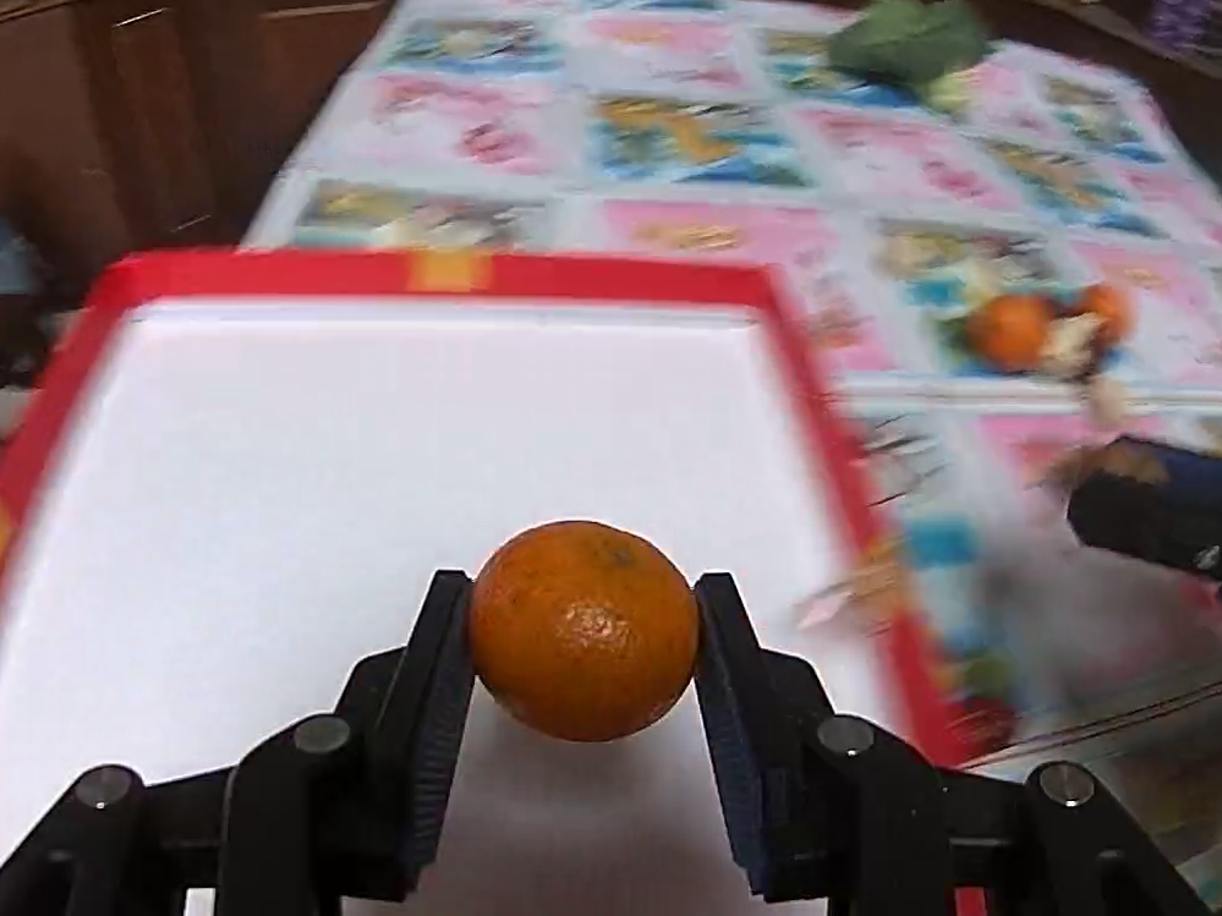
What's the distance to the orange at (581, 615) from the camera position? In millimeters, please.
100

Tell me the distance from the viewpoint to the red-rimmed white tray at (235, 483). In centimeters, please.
22

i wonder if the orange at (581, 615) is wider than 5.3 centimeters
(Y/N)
N

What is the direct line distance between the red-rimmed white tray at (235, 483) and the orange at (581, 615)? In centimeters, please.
16

